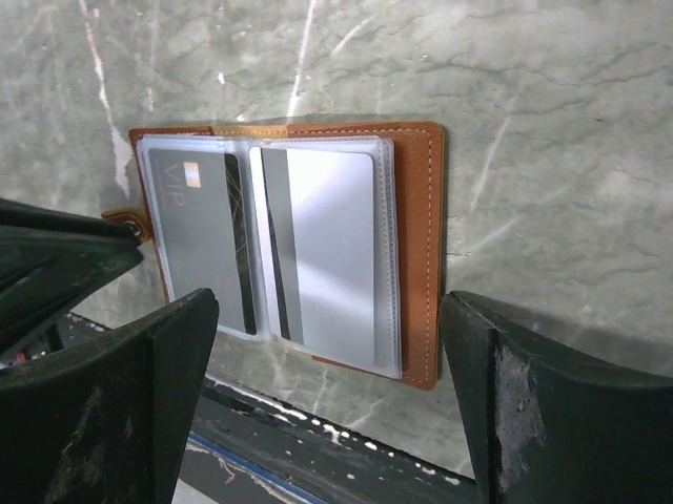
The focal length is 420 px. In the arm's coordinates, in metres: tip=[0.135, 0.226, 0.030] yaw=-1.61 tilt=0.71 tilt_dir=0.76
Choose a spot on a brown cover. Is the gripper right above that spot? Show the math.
Brown cover: pixel (416, 139)
Where the gripper would land: (350, 284)
Gap right in the picture ≈ 0.019 m
Gap up in the picture ≈ 0.055 m
Picture right, in the arm's axes = (cos(yaw), sin(yaw)) = (cos(-1.61), sin(-1.61)) = (-0.039, -0.999)
Picture up, in the arm's axes = (-sin(yaw), cos(yaw)) = (0.999, -0.039)
Move = gap right × picture right + gap up × picture up = 0.019 × (-0.039, -0.999) + 0.055 × (0.999, -0.039) = (0.054, -0.021) m
New position = tip + move = (0.135, 0.226) + (0.054, -0.021) = (0.189, 0.205) m
Length of the move = √(0.054² + (-0.021)²) = 0.058 m
Lined up (within 0.02 m)? 0.058 ≥ 0.02, so no
